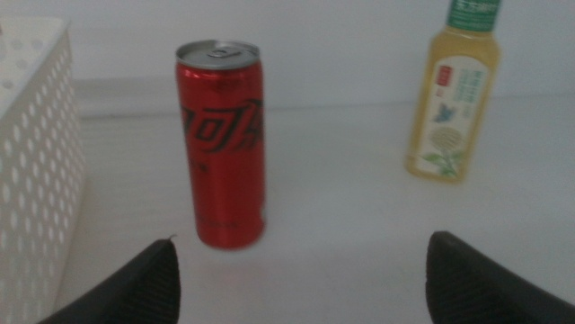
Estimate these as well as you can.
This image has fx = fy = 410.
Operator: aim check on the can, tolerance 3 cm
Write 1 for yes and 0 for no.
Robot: 0
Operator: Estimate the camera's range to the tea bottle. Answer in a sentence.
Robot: The tea bottle lies at roughly 36.9 cm from the camera.
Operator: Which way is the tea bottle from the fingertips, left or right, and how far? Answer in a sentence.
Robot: The lateral offset of the tea bottle from the gripper fingertips is 14.7 cm right.
